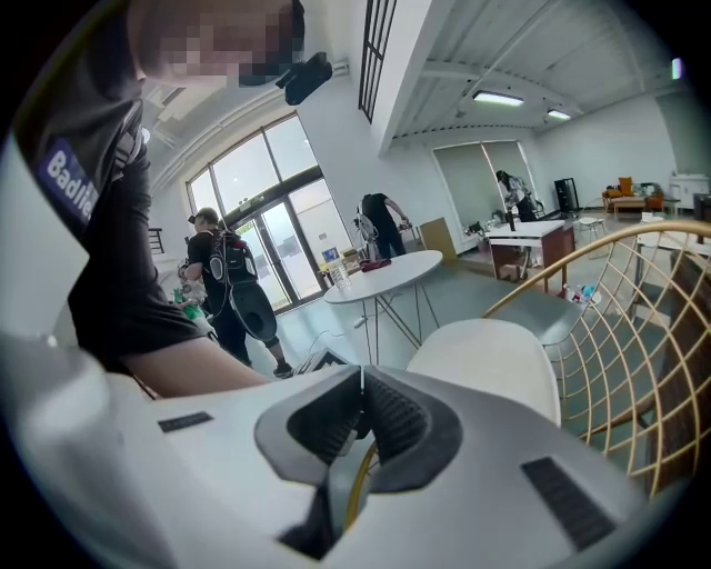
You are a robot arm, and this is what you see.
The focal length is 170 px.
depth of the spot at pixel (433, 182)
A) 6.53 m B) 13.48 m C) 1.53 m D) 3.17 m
D

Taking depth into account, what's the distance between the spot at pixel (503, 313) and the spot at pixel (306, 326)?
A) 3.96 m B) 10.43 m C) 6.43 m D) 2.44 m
D

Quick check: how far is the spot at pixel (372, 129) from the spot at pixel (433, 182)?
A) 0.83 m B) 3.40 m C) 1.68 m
C

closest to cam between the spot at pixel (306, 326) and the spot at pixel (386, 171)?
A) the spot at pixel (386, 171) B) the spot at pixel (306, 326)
B

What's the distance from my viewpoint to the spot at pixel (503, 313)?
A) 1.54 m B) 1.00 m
B

